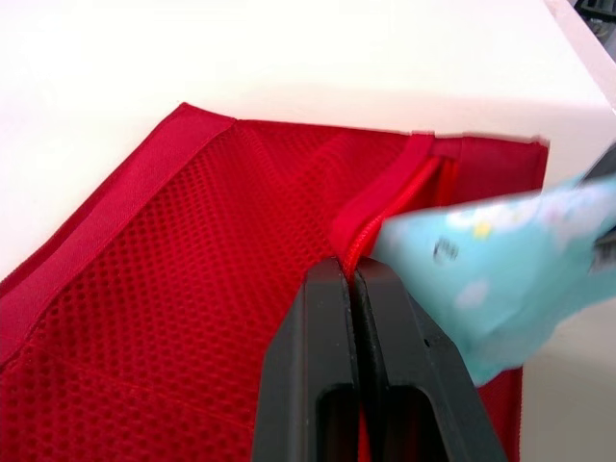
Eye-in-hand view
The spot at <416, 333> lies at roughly 6.5 centimetres from the camera.
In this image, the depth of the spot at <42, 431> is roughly 9.1 centimetres.
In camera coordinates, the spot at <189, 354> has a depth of 10.1 centimetres.
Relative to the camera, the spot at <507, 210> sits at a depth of 8.7 centimetres.
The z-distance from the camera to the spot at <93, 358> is 10.2 centimetres.
